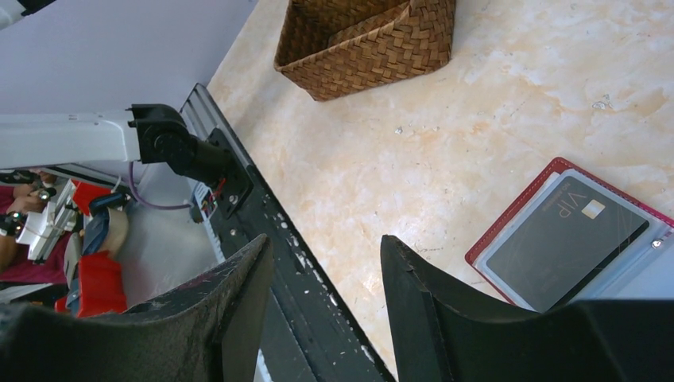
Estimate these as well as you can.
Robot, how far are your fingertips from the card holder at (618, 280)? Roughly is fine. 7 inches
Relative to my fingertips, how far to the side is the black credit card? Roughly is fine. Right by 6 inches
From where this photo was taken, how far away is the black credit card? Roughly is fine. 9 inches
